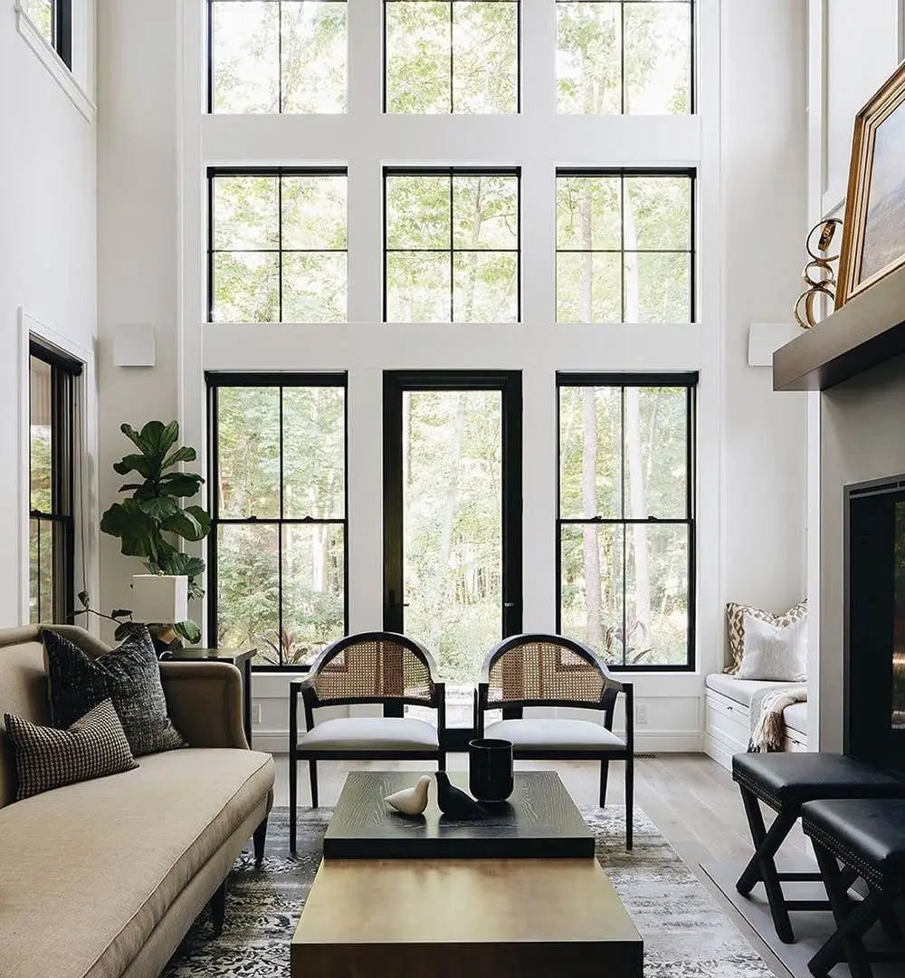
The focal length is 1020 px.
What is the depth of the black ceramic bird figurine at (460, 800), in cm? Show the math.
Edges: (435, 773), (484, 817)
Real size ≈ 18.0 cm
Size in pixels = √((484 - 435)² + (817 - 773)²) = 66 px
Distance = focal length × real size / size in pixels = 1020 × 18.0 / 66 = 278.2 cm
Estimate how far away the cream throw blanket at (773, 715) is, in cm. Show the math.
Edges: (777, 687), (777, 751)
Real size ≈ 29.9 cm
Size in pixels = 751 - 687 = 64 px
Distance = focal length × real size / size in pixels = 1020 × 29.9 / 64 = 476.5 cm
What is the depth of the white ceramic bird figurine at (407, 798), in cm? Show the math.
Edges: (385, 803), (431, 777)
Real size ≈ 14.5 cm
Size in pixels = √((431 - 385)² + (803 - 777)²) = 53 px
Distance = focal length × real size / size in pixels = 1020 × 14.5 / 53 = 279.1 cm
